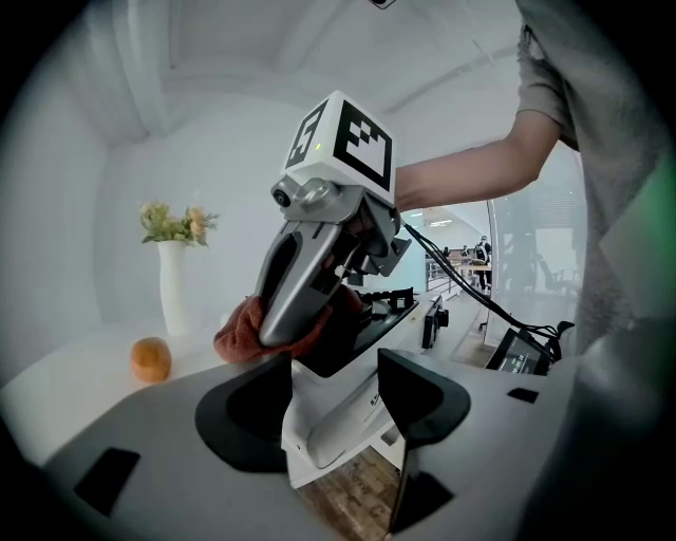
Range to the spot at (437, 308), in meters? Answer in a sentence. The spot at (437, 308) has a depth from the camera of 0.235 m.
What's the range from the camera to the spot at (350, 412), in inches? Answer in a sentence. The camera is separated from the spot at (350, 412) by 3.7 in.
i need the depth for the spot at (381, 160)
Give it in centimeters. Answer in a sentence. The spot at (381, 160) has a depth from the camera of 11.3 cm.
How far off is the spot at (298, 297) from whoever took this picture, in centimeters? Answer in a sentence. The distance between the lens and the spot at (298, 297) is 11.6 cm.
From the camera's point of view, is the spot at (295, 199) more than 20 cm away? Nope
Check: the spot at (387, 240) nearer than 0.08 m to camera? Nope
